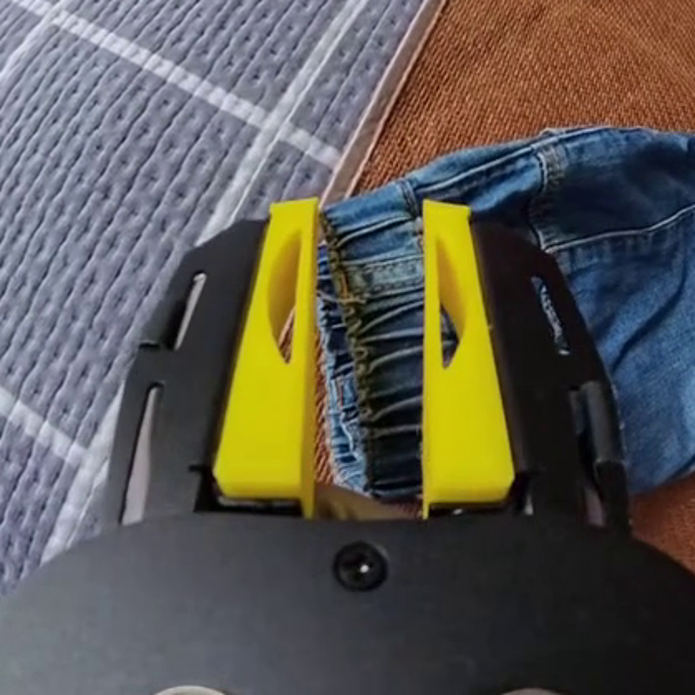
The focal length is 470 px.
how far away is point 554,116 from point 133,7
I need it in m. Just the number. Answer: 0.362
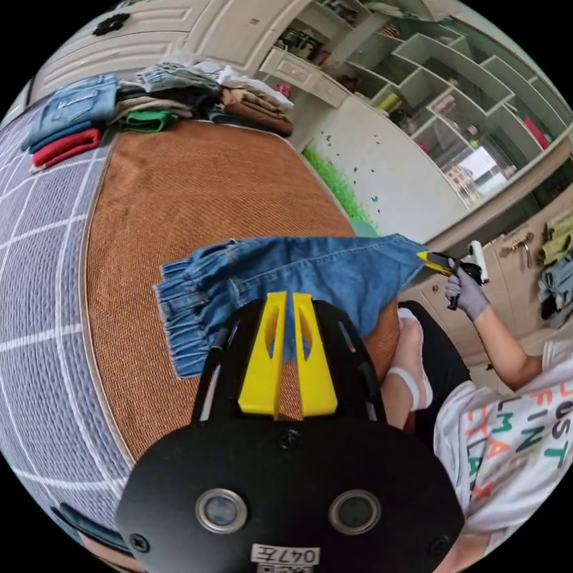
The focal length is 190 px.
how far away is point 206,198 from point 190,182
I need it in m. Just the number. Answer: 0.077
